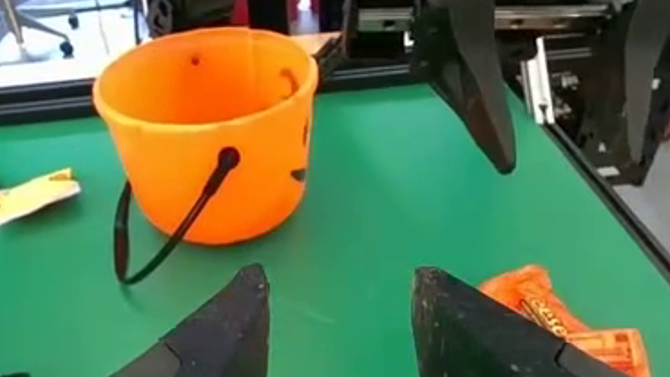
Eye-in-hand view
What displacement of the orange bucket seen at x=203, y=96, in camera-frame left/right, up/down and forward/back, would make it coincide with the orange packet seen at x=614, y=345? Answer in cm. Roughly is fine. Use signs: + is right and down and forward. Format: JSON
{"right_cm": 28, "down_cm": 19, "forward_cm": -20}

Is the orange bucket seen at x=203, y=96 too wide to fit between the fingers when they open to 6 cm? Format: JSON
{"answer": true}

